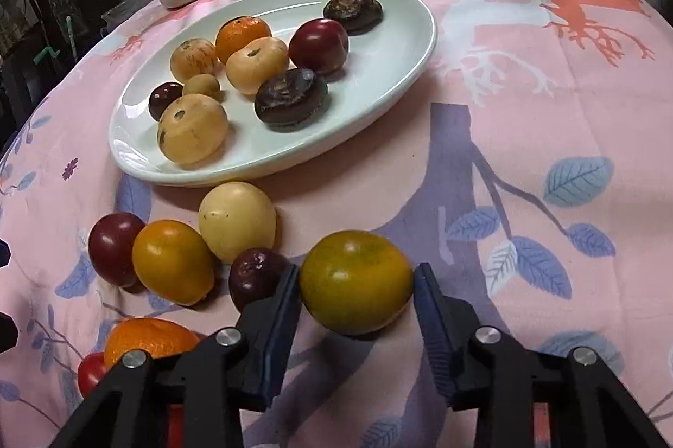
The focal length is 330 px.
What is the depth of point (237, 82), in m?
0.207
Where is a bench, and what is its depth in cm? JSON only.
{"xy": [609, 139], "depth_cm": 15.2}
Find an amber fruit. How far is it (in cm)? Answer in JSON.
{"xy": [173, 262], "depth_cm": 12.3}
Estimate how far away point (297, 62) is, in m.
0.207
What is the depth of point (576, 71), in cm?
19.2
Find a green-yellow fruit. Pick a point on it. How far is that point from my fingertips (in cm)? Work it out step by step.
Where the fingertips would meet: at (362, 281), depth ≈ 12.9 cm
Green-yellow fruit: at (356, 289), depth ≈ 10.5 cm
Ahead = object depth - fingertip depth = 10.5 - 12.9 = -2.4 cm
Right of the fingertips ≈ -0.2 cm
Down from the fingertips ≈ -0.4 cm
Straight-line distance = √(ahead² + right² + down²) = √((-2.4)² + (-0.2)² + (-0.4)²) = 2.4 cm
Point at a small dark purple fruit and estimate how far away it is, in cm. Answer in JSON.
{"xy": [256, 278], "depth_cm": 12.2}
